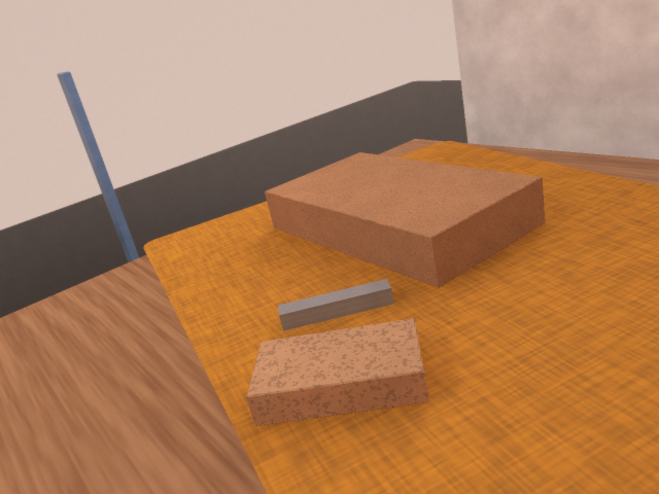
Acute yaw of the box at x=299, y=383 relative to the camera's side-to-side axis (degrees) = 2
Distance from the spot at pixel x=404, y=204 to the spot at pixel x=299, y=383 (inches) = 8.7
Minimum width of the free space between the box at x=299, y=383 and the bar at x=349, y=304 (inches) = 1.8
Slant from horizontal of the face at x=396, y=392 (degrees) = 90
